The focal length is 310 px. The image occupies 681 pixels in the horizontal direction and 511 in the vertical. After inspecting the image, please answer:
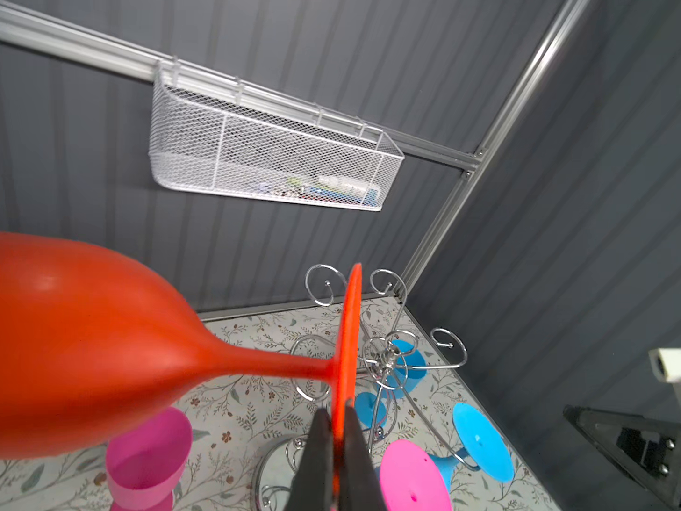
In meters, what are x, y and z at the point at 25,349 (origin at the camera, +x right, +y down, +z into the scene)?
(-0.098, 0.027, 0.096)

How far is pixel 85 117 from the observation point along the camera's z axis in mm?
405

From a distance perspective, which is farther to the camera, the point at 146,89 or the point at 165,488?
the point at 146,89

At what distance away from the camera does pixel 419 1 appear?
523 mm

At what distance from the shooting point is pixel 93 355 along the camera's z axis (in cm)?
10.1

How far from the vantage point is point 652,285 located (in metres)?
0.611

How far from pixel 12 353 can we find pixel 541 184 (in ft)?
2.948

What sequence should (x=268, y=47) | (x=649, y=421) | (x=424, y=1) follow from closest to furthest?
1. (x=649, y=421)
2. (x=268, y=47)
3. (x=424, y=1)

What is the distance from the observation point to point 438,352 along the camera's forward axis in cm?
91.5

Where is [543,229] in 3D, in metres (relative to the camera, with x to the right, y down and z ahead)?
(0.480, -0.058, 0.756)

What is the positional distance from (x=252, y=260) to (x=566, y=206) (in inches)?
28.24

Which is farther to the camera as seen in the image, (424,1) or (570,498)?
(570,498)

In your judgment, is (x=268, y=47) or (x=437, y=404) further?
(x=437, y=404)

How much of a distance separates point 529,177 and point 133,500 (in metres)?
0.911

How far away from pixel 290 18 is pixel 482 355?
86.4cm

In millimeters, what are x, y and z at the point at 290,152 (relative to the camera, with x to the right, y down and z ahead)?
(-71, -136, 437)

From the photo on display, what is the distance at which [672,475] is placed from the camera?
28.3cm

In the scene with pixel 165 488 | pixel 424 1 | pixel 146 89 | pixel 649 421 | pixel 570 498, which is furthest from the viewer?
pixel 570 498

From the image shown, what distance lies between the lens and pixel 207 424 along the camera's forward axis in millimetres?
538

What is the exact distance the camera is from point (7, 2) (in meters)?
0.315

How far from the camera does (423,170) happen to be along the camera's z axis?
80.1 cm

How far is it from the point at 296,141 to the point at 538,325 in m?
0.704

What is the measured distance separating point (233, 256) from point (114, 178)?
262mm
